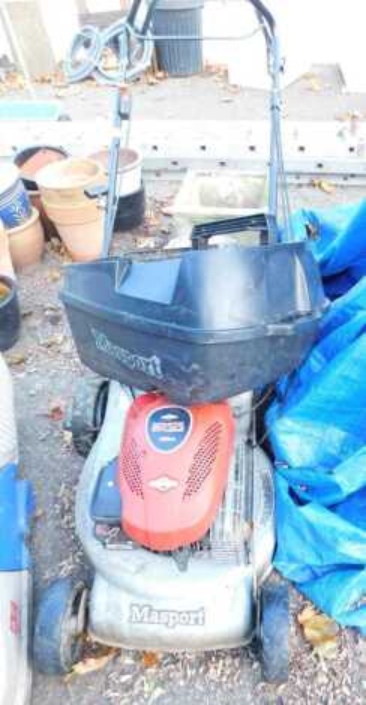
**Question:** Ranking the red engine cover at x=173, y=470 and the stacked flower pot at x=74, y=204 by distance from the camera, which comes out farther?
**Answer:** stacked flower pot

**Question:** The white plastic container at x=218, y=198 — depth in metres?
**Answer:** 2.95

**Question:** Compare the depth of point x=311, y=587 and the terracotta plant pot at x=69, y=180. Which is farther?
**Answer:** terracotta plant pot at x=69, y=180

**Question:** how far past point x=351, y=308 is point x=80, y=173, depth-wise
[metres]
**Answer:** 0.94

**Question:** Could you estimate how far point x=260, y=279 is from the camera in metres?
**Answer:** 1.73

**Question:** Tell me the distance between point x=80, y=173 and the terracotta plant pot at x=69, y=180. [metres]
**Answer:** 0.07

